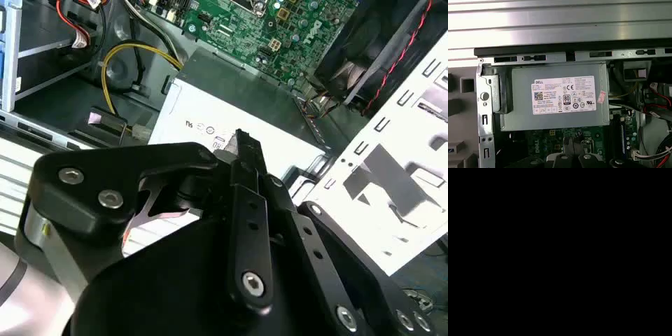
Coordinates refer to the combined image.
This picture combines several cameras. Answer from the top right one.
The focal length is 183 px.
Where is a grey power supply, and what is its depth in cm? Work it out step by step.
Location: (557, 98)
Edges: (513, 98), (603, 93)
Apparent size = sqrt((603 - 513)**2 + (98 - 93)**2) = 90 px
Physical size ~ 11.0 cm
Depth = focal length * physical size / apparent size = 183 * 11.0 / 90 = 22.4 cm
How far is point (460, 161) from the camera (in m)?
0.355
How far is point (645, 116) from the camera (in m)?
0.374
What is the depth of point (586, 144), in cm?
36.0
